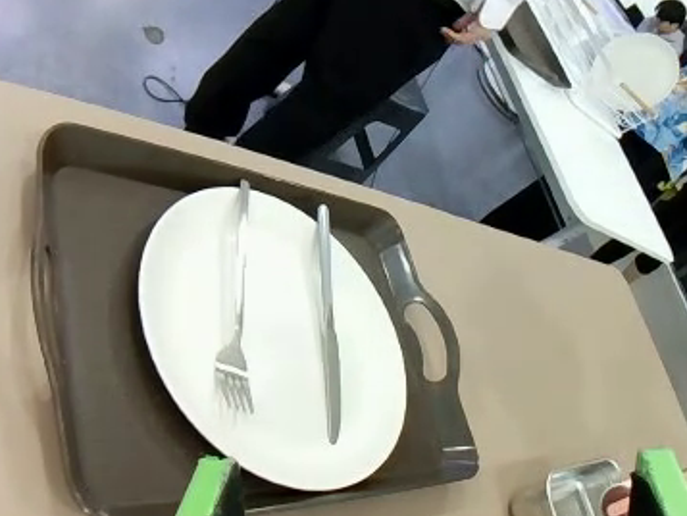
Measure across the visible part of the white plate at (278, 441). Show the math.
Physical span ≈ 25.3 cm
Edge pixels: (157, 224), (388, 456)
Span in pixels = √((388 − 157)² + (456 − 224)²) = 327 px
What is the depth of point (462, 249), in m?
0.862
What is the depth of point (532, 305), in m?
0.931
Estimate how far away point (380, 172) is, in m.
2.320
